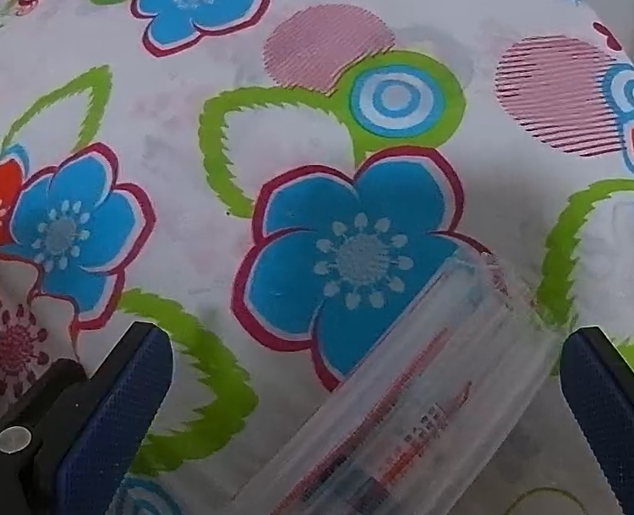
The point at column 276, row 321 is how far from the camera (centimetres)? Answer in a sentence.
The point at column 276, row 321 lies at roughly 15.2cm from the camera.
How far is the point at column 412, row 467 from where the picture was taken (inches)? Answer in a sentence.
Along the camera's viewing axis, the point at column 412, row 467 is 5.0in out.
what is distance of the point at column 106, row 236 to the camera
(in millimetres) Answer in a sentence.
Along the camera's viewing axis, the point at column 106, row 236 is 177mm out.
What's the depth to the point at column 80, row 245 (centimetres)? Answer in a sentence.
From where the picture was taken, the point at column 80, row 245 is about 17.7cm away.
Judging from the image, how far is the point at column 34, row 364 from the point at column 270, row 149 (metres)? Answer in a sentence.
Measured in 3D, the distance from the point at column 34, row 364 to the point at column 270, row 149 is 0.114m.
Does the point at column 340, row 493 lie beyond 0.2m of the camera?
No.
